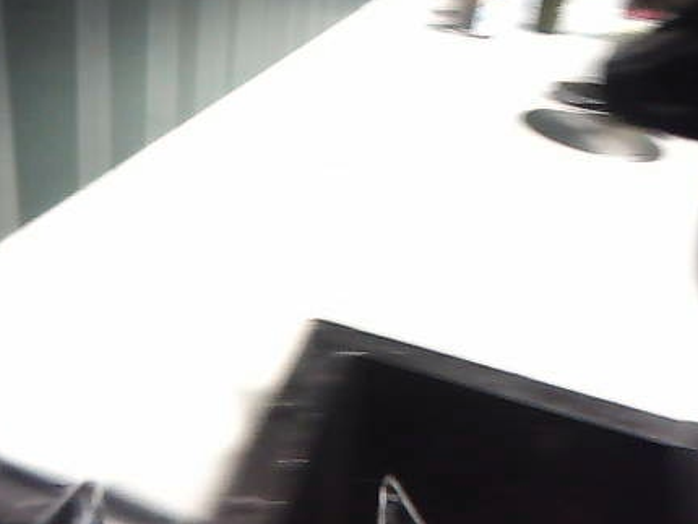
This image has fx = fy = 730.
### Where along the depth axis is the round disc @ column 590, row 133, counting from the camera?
The round disc @ column 590, row 133 sits about 32.5 inches away.

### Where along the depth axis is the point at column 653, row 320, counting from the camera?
The point at column 653, row 320 sits about 18.9 inches away.

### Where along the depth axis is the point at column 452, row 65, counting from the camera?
The point at column 452, row 65 sits about 40.3 inches away.

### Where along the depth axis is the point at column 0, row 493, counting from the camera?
The point at column 0, row 493 sits about 6.5 inches away.

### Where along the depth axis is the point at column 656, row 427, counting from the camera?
The point at column 656, row 427 sits about 14.8 inches away.

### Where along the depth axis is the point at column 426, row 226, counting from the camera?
The point at column 426, row 226 sits about 21.6 inches away.

